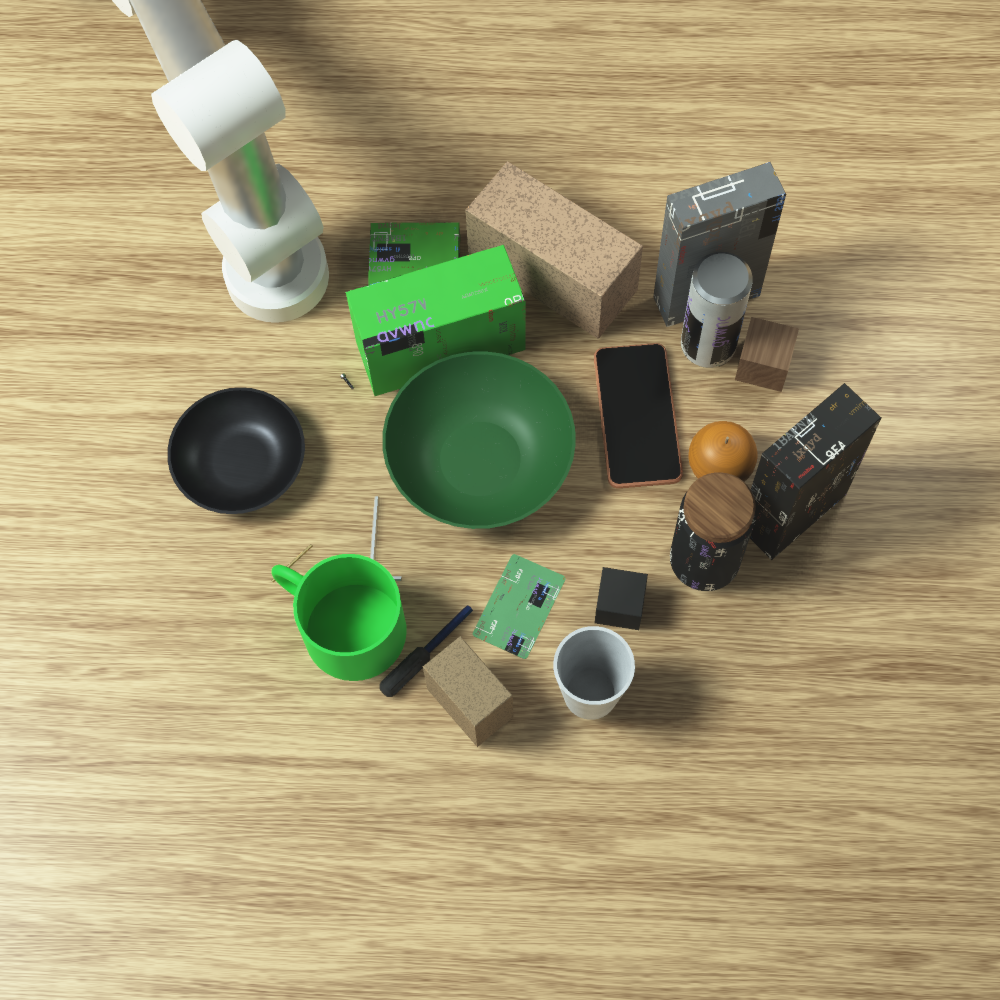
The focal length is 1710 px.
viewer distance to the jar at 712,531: 1.4 m
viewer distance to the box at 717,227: 1.5 m
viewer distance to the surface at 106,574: 1.6 m
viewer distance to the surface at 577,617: 1.5 m
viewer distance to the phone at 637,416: 1.6 m
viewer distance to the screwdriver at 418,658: 1.5 m
